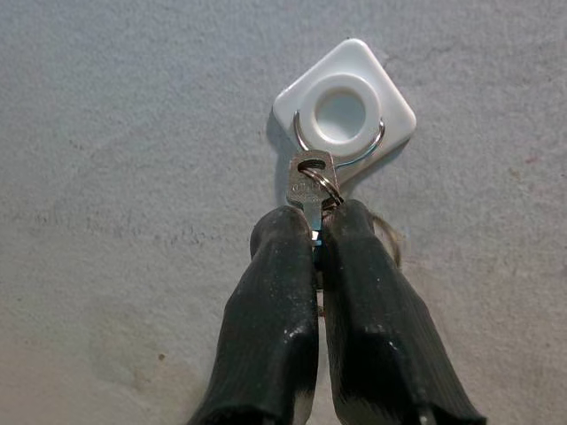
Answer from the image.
please estimate depth for the key at pixel column 309, row 181
=> Roughly 0.12 m.
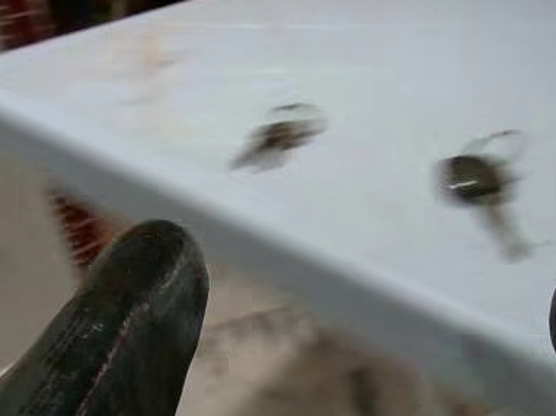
please estimate depth for the keys at pixel column 479, row 184
=> Roughly 0.32 m.
